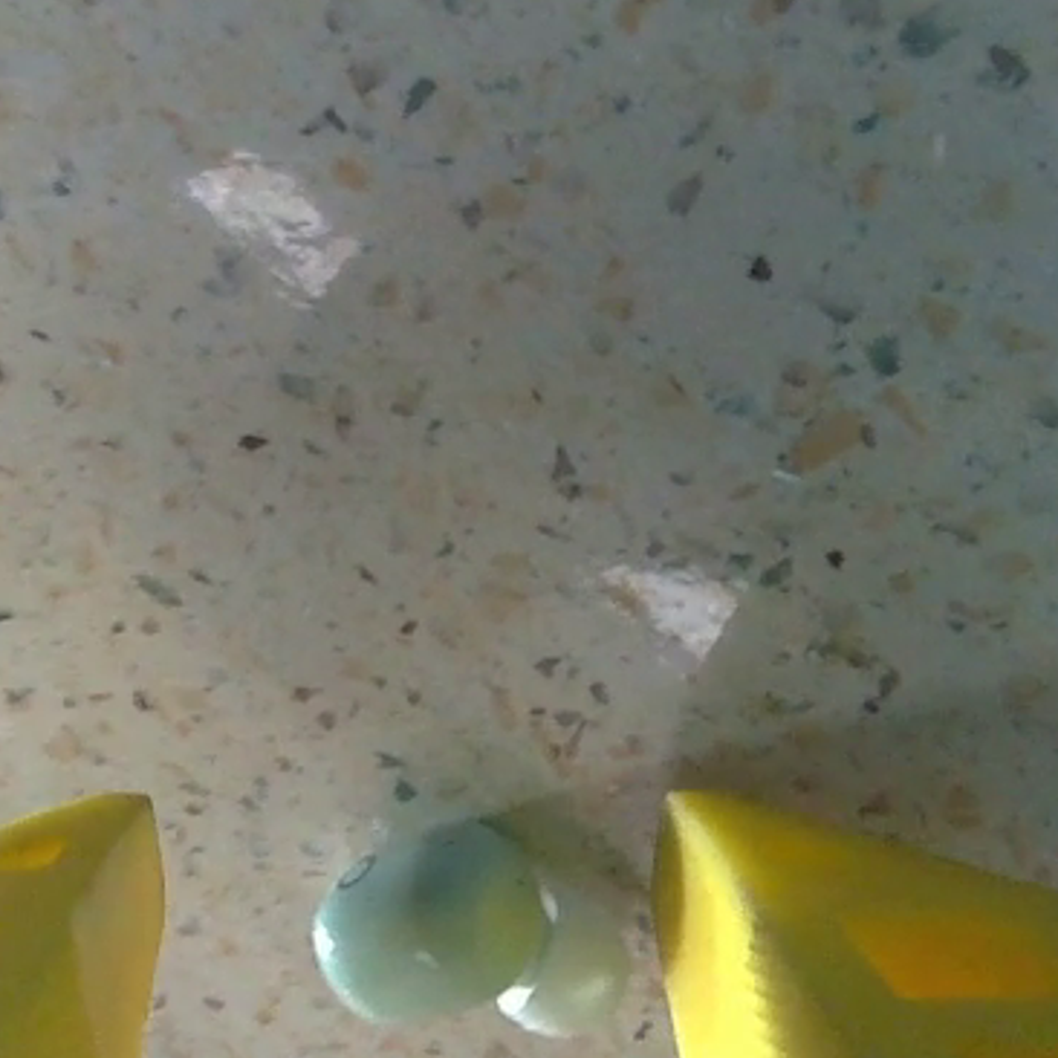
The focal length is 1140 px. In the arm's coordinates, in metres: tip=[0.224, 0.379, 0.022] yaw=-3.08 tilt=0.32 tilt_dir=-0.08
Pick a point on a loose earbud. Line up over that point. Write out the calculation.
Loose earbud: pixel (449, 923)
Going straight down, the gripper lands at: (442, 764)
Offset right in the image: about 0.004 m
Offset up in the image: about -0.008 m
Image right, in the arm's axes = (cos(yaw), sin(yaw)) = (cos(-3.08), sin(-3.08)) = (-0.998, -0.062)
Image up, in the arm's axes = (-sin(yaw), cos(yaw)) = (0.062, -0.998)
Move = offset right * image right + offset up * image up = 0.004 * (-0.998, -0.062) + (-0.008) * (0.062, -0.998) = (-0.004, 0.008) m
Goal = tip + move = (0.224, 0.379) + (-0.004, 0.008) = (0.220, 0.387) m
Distance to move = sqrt((-0.004)^2 + 0.008^2) = 0.009 m
Lined up already (within 0.02 m)? 0.009 < 0.02, so yes
